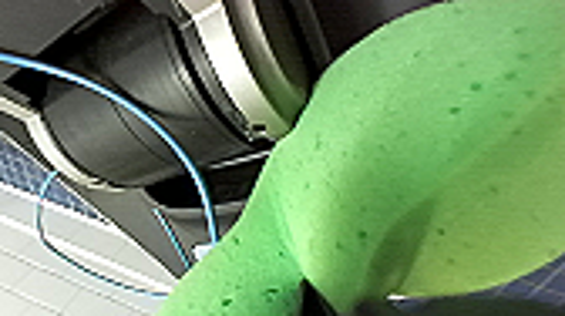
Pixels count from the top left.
Operator: What is the range offset of the spot at pixel (45, 92) behind the spot at pixel (274, 62)? Round it.
Robot: ~4 cm
Operator: How far away from the viewer does the spot at pixel (105, 45) sit? Round it.
Robot: ~15 cm
Operator: So which is further, the spot at pixel (18, 18) or the spot at pixel (85, 115)?
Robot: The spot at pixel (85, 115)
Operator: I want to know how far the spot at pixel (274, 62) is from the spot at pixel (45, 92). Round it.
Robot: ~15 cm
